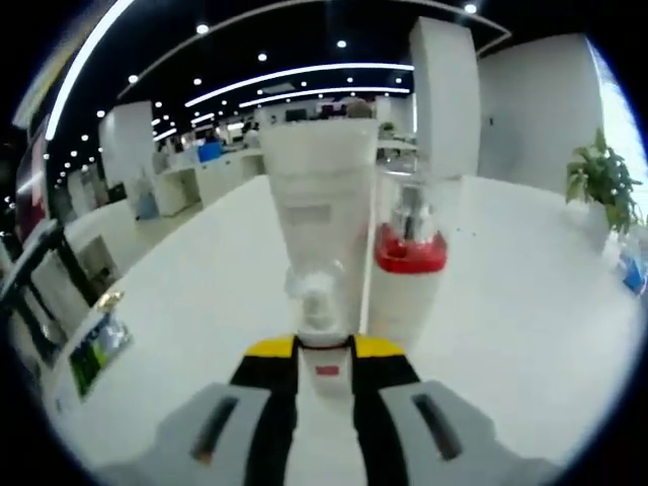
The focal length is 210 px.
Please report the distance between the lens and the tall white tube at (320,218). Tell me briefly.
The camera is 4.1 in from the tall white tube at (320,218).
Estimate how far from the lens the red-collared pump bottle at (409,267) is. Tell me briefly.
The camera is 3.6 in from the red-collared pump bottle at (409,267).
Out of the point at (294,72) and the point at (206,156), which is closer in? Tell me briefly.
That would be the point at (206,156).
If you measured straight from the red-collared pump bottle at (409,267) to the tall white tube at (320,218) with a ruler, what would you get? Tell me briefly.
Approximately 1.9 in.
What's the z-distance of the point at (176,288) from the camera? Tell me briefly.
Approximately 10.6 in.
Could you estimate how far the point at (371,133) is from the camera? Tell me briefly.
Depth: 3.5 in.
